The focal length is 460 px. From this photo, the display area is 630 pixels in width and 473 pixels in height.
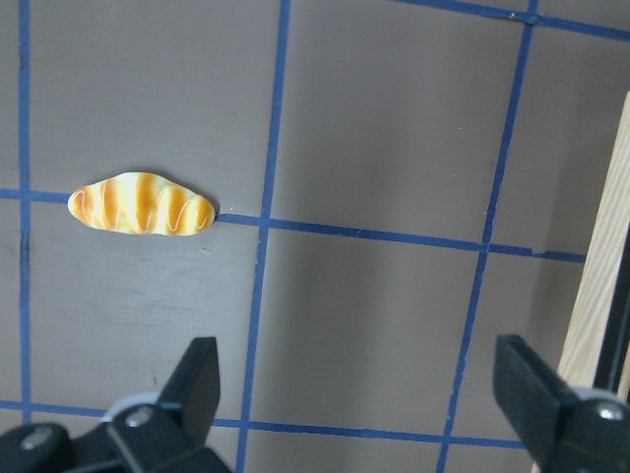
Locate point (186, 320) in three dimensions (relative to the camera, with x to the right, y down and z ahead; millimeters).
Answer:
(-148, 93, 500)

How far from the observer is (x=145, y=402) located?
0.106m

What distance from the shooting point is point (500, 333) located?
0.527 metres

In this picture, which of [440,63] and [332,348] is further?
[332,348]

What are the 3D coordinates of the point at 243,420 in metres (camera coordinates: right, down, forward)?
(-0.091, 0.213, 0.529)

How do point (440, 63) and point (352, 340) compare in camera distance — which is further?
point (352, 340)

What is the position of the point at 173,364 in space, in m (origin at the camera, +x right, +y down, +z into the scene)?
(-0.165, 0.143, 0.510)

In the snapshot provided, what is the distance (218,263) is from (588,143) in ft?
1.355

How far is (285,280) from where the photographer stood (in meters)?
0.498

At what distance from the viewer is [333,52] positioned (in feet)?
1.487

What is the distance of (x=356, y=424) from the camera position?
54.0cm

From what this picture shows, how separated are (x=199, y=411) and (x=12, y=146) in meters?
0.449

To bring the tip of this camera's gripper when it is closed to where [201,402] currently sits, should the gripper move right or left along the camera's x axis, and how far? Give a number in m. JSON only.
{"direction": "left", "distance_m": 0.044}

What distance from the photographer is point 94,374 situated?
506 millimetres

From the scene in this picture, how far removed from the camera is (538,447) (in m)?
0.113

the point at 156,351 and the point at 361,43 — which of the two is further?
the point at 156,351

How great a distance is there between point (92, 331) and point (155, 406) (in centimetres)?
45.0

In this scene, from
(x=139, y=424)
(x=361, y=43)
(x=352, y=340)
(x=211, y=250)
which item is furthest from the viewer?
(x=352, y=340)

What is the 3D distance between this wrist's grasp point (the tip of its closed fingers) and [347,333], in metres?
0.364

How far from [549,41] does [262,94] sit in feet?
0.967

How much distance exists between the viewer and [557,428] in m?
0.106

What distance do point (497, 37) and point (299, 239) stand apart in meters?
0.286

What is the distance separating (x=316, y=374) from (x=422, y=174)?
0.252 m

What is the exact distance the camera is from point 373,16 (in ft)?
1.472

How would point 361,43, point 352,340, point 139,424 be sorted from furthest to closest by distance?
point 352,340
point 361,43
point 139,424

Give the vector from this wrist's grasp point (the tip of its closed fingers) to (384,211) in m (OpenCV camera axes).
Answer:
(0.054, -0.064, 0.330)

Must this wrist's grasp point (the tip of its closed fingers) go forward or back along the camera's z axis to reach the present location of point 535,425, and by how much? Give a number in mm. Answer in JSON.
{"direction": "back", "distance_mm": 42}
